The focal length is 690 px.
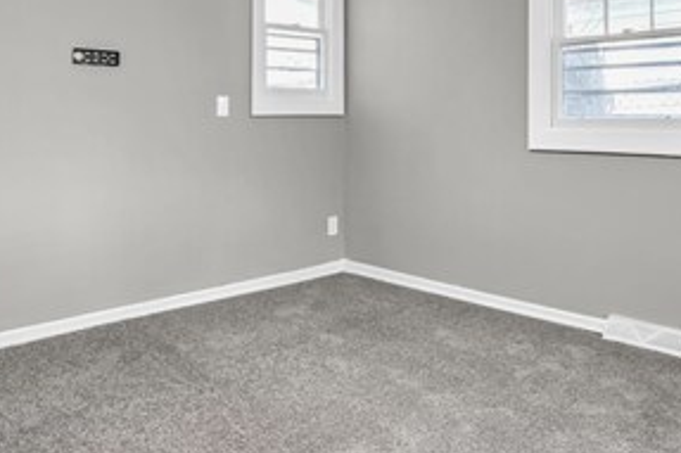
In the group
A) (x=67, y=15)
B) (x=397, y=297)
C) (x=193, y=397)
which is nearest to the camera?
(x=193, y=397)

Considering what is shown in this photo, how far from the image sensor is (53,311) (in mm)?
3712

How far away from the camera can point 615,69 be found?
345 centimetres

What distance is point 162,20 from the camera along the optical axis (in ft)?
12.7

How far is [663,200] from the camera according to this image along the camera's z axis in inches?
132

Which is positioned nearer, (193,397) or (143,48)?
(193,397)

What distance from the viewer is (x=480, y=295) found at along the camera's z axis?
4.22 metres

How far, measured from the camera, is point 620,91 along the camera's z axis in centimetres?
346

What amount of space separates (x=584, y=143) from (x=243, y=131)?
2068mm

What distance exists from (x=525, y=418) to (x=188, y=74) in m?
2.64

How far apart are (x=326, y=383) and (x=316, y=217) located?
1.92 m

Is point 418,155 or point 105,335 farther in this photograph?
point 418,155

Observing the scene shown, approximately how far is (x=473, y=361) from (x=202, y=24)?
8.07ft

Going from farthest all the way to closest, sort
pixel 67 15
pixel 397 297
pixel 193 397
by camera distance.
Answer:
pixel 397 297, pixel 67 15, pixel 193 397

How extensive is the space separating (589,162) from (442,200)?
1.03m

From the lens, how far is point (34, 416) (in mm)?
2758

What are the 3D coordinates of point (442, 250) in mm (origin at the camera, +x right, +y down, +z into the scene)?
(651, 124, 4401)

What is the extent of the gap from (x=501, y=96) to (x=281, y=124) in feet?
4.83

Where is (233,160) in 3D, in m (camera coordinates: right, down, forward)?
(-0.67, -0.44, 4.33)

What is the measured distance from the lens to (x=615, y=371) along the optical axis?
3.15 metres

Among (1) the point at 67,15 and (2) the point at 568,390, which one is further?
(1) the point at 67,15

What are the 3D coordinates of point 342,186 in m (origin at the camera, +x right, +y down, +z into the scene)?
(0.02, -0.32, 4.94)

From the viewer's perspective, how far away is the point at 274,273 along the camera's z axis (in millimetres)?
4621
